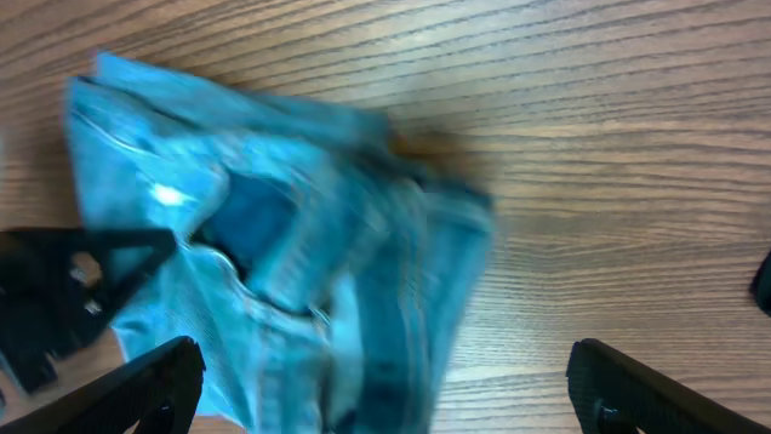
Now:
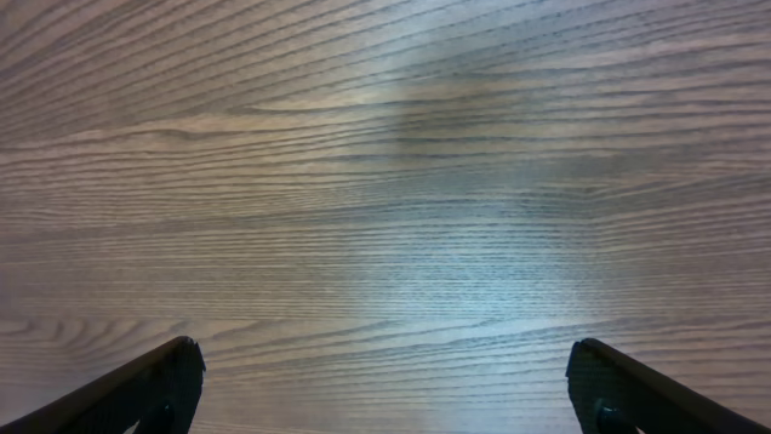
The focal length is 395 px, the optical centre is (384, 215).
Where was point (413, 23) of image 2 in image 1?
[397, 84]
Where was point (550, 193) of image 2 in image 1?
[515, 247]
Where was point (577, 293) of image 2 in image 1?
[536, 343]
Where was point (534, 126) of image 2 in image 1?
[502, 185]
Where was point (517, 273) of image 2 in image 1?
[481, 321]
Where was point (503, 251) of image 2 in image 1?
[469, 299]
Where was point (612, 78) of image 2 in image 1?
[572, 148]
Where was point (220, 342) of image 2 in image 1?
hidden
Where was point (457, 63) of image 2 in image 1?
[435, 123]
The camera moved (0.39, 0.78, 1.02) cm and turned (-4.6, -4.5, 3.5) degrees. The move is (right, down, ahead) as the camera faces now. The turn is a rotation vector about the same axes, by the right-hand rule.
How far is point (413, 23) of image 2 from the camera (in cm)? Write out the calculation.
Same point in image 1: (397, 84)
Lens distortion: small
With the camera's turn undone = (397, 84) rotated by (4.6, 4.5, -3.5) degrees = (420, 45)
Parallax in y = 45 − 23 = 22 px
Pixels from centre = 45 − 215 = -170 px
Depth = (focal length × move down − pixels from centre × move ahead) ÷ parallax = (395 × 0.78 − (-170) × 1.02) ÷ 22 = (308.1 − (-173.4)) ÷ 22 = 481.5 ÷ 22 = 21.9 cm
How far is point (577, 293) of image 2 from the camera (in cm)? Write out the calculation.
Same point in image 1: (536, 343)
Lens distortion: small
With the camera's turn undone = (536, 343) rotated by (4.6, 4.5, -3.5) degrees = (576, 302)
Parallax in y = 302 − 293 = 9 px, too small to triangulate
Estimated depth ≈ 25.1 cm
